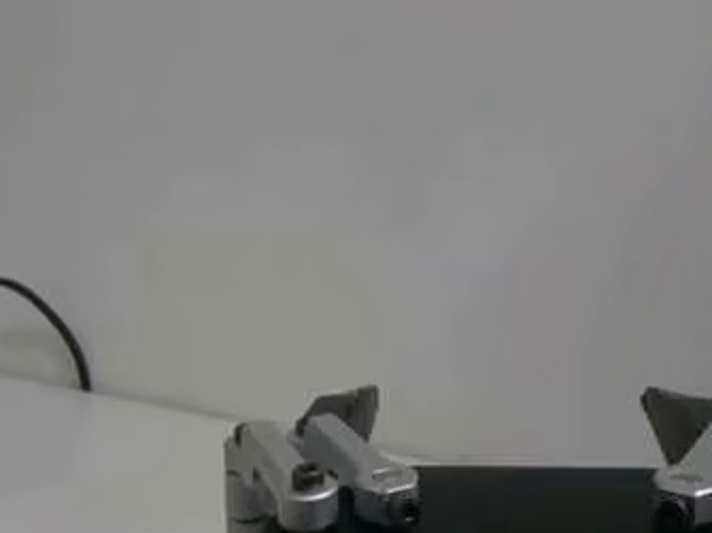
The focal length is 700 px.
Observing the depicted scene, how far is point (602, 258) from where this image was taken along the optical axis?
46.9 cm

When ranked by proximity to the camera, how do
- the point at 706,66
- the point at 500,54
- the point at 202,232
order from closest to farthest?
the point at 706,66
the point at 500,54
the point at 202,232

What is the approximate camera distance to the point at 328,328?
21.46 inches

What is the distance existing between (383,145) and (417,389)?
185 mm

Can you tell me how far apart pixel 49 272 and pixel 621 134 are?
468mm

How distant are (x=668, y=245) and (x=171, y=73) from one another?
403 millimetres

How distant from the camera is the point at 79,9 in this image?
59.5cm

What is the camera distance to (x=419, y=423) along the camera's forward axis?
0.531 m

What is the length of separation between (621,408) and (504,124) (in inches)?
8.70

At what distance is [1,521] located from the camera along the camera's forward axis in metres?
0.424

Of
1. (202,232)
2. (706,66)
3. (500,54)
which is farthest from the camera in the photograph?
(202,232)

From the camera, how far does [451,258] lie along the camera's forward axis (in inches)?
19.93

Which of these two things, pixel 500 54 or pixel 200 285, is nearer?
pixel 500 54

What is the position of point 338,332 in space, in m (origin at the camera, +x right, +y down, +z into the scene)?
(-0.011, 0.050, 0.542)

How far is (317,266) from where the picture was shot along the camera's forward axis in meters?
0.543

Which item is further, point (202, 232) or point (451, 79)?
point (202, 232)

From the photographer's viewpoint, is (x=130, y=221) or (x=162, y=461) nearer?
(x=162, y=461)

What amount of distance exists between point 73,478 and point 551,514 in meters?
0.405

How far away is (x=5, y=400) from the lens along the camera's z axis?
1.945ft

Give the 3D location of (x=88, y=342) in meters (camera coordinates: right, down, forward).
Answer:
(-0.213, 0.061, 0.615)

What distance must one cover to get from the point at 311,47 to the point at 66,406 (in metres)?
0.333

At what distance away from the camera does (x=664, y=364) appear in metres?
0.464

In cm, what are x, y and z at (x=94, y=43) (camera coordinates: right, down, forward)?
(-20.6, -18.0, 59.4)
